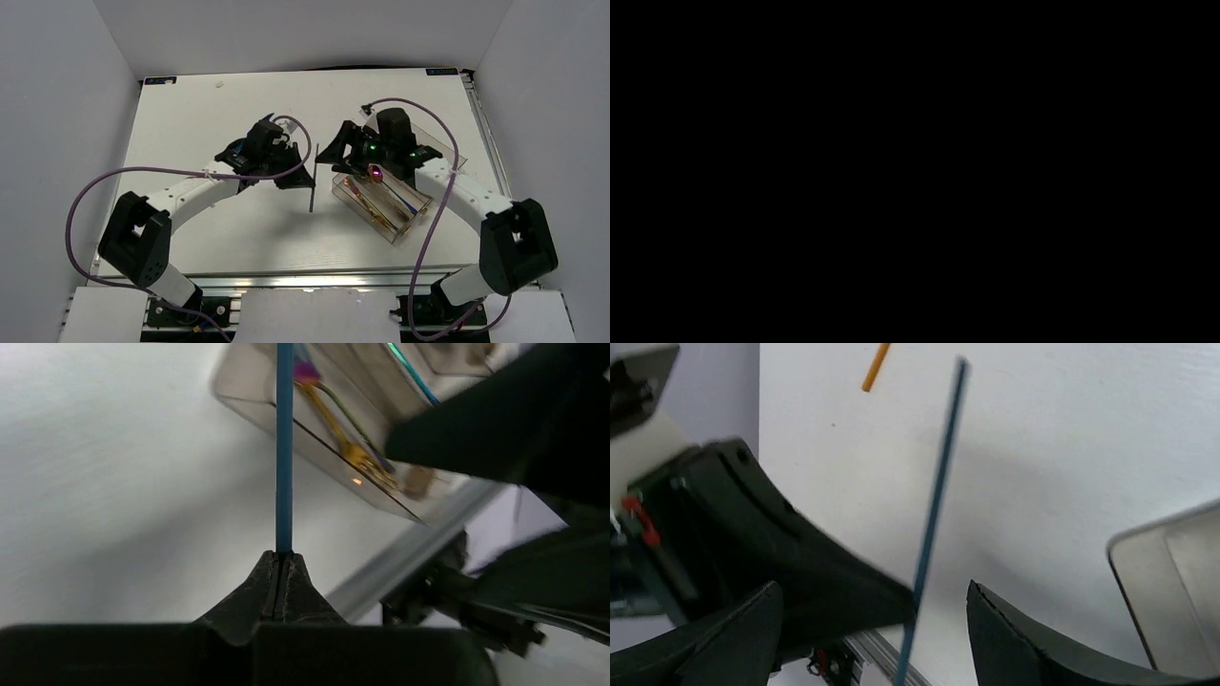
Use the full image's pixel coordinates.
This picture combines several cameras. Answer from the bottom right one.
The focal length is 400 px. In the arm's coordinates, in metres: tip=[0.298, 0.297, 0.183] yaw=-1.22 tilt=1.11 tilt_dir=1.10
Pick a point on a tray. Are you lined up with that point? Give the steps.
Tray: pixel (1169, 570)
Spot straight below the gripper: (1101, 547)
Gap right in the image ≈ 0.038 m
Gap up in the image ≈ -0.007 m
Image right, in the arm's axes = (cos(yaw), sin(yaw)) = (cos(-1.22), sin(-1.22)) = (0.344, -0.939)
Image up, in the arm's axes = (-sin(yaw), cos(yaw)) = (0.939, 0.344)
Move = gap right × image right + gap up × image up = 0.038 × (0.344, -0.939) + (-0.007) × (0.939, 0.344) = (0.006, -0.038) m
Goal = tip + move = (0.298, 0.297) + (0.006, -0.038) = (0.304, 0.259) m
Distance to move = √(0.006² + (-0.038)²) = 0.038 m
Lined up (within 0.02 m)? 0.038 ≥ 0.02, so no
